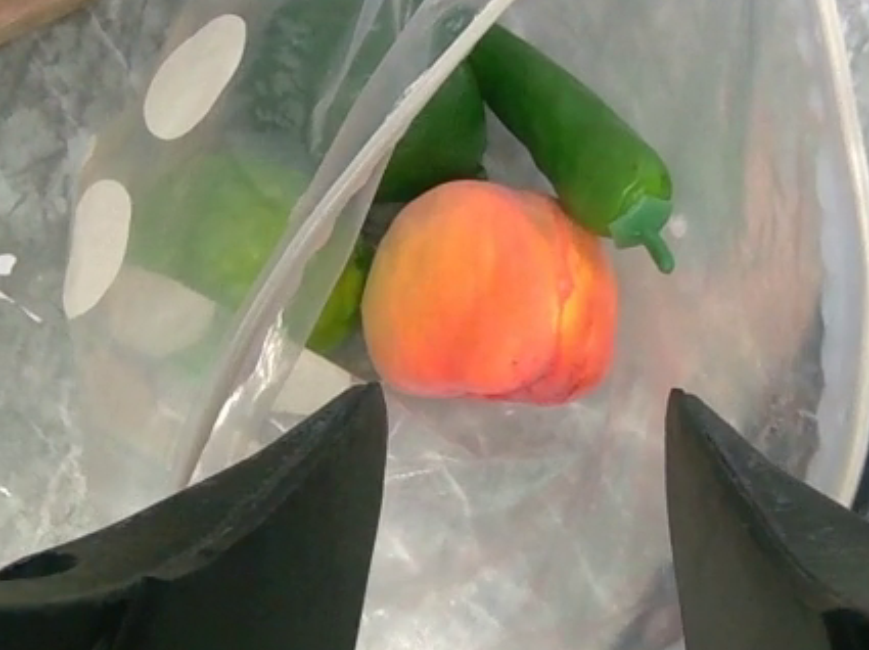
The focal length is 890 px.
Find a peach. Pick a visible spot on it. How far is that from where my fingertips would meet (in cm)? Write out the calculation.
Where the fingertips would meet: at (525, 409), depth ≈ 14.9 cm
Peach: at (489, 305), depth ≈ 25.0 cm
Forward = object depth - fingertip depth = 25.0 - 14.9 = 10.1 cm
Right of the fingertips ≈ -1.4 cm
Down from the fingertips ≈ -1.8 cm
Distance = √(forward² + right² + down²) = √(10.1² + (-1.4)² + (-1.8)²) = 10.4 cm
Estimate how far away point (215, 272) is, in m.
0.163
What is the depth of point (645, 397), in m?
0.355
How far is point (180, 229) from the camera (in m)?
0.168
